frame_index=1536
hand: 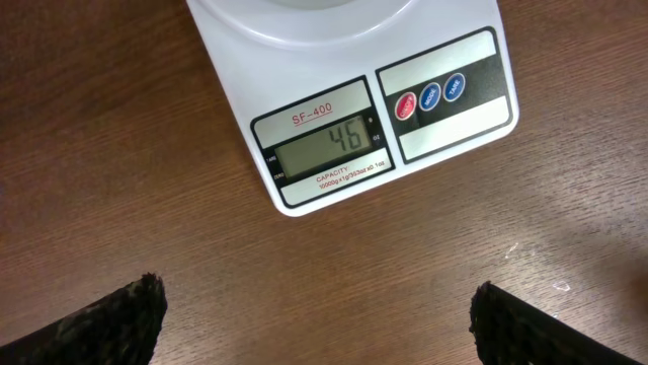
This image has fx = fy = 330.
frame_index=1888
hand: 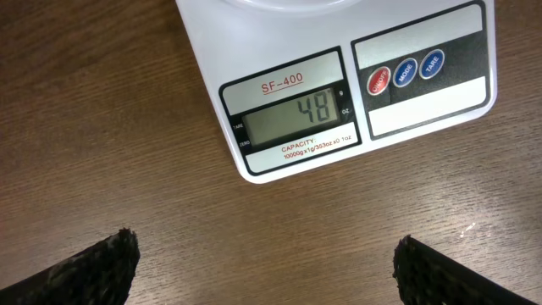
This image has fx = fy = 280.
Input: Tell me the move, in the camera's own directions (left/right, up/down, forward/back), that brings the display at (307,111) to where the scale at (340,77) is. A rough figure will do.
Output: 2 cm to the right, 2 cm up and 1 cm back
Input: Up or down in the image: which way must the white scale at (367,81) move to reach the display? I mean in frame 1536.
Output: down
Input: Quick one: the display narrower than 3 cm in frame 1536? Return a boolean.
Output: true
